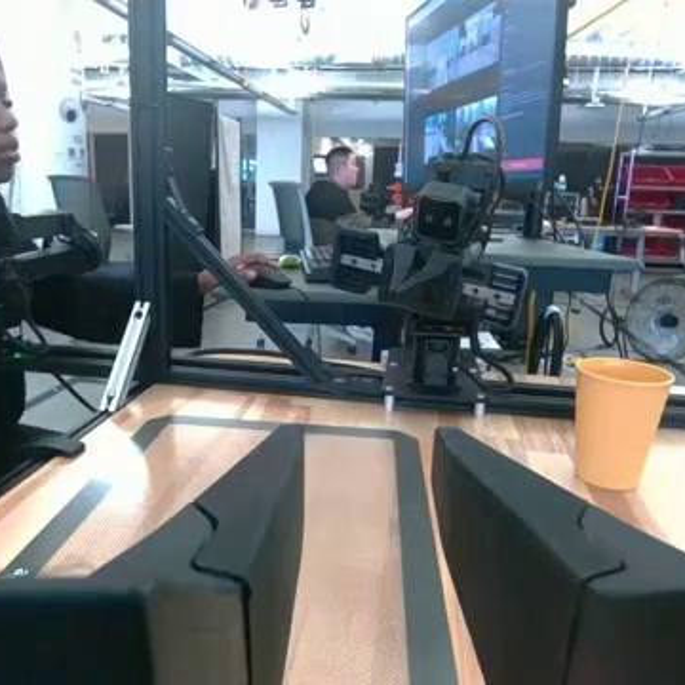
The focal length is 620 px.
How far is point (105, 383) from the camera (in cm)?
79.7
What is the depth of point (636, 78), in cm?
458.6
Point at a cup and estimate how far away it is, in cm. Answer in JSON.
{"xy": [621, 383], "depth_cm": 52.3}
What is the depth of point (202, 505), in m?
0.07
